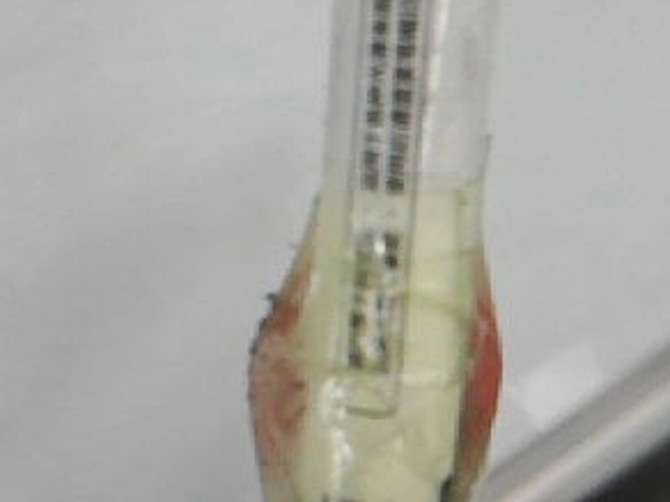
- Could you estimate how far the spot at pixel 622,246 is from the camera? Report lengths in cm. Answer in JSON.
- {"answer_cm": 24.5}
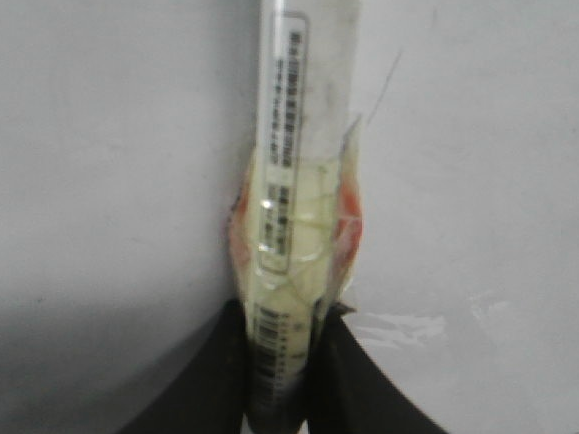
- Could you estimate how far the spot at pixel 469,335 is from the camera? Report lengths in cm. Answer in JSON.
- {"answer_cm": 13.7}
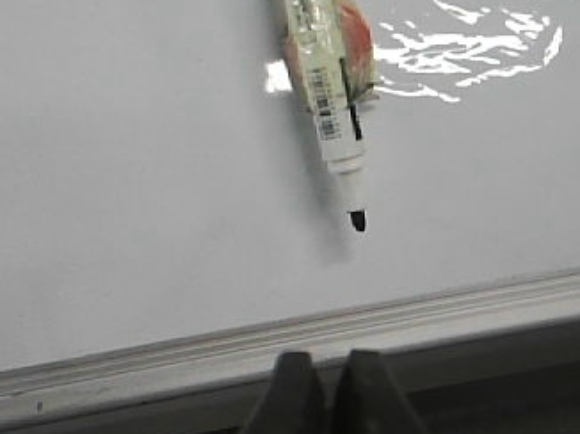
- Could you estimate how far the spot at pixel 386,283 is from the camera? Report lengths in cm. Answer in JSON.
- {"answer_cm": 31.4}
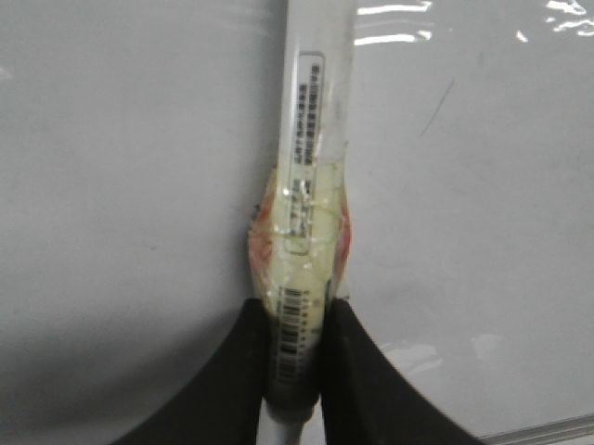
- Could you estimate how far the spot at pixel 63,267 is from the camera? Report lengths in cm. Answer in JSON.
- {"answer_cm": 12.7}
